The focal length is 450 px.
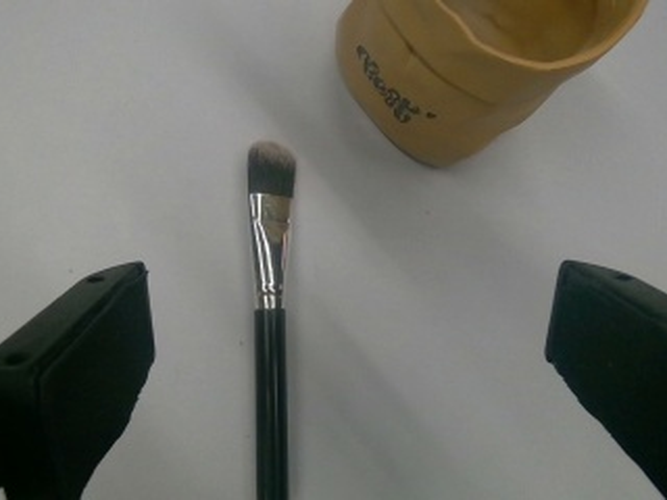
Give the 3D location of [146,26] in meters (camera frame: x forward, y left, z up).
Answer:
(0.196, 0.083, 0.100)

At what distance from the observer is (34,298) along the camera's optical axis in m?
0.169

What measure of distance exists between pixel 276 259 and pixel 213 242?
27 mm

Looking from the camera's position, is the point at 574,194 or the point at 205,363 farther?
the point at 574,194

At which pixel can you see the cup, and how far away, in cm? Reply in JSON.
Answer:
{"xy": [467, 73], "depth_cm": 13.2}

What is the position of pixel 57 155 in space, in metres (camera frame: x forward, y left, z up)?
(0.181, 0.115, 0.039)

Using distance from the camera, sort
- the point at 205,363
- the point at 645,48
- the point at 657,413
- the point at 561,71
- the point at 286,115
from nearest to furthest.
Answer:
the point at 657,413 → the point at 561,71 → the point at 205,363 → the point at 286,115 → the point at 645,48

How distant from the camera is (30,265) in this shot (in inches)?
6.74

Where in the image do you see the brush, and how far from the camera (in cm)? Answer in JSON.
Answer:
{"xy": [272, 311], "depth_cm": 17.4}

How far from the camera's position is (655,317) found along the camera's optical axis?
7.0cm

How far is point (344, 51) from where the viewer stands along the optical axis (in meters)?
0.179

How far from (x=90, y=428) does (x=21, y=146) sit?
0.161 metres

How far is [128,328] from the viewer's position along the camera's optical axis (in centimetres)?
8.2

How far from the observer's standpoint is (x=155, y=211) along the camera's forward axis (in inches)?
7.16

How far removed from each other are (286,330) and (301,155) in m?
0.074

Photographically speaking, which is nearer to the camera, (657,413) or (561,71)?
(657,413)

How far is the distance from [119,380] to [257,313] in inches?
3.84

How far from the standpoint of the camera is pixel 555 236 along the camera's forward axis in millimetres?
199

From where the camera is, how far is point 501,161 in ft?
0.666
